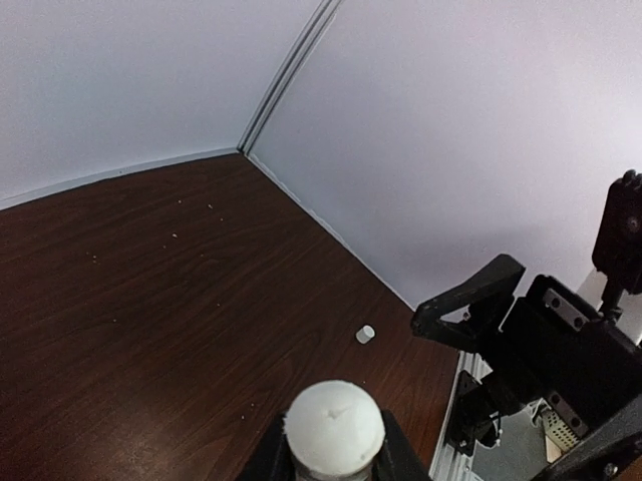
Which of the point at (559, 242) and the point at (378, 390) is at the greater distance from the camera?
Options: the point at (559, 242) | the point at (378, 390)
the point at (559, 242)
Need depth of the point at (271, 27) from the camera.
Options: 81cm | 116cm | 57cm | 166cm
57cm
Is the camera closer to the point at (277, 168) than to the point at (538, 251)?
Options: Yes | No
No
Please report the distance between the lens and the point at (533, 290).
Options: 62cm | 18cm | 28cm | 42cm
18cm
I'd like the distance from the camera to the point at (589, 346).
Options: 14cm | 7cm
14cm
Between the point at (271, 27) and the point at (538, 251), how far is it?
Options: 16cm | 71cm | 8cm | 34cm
71cm
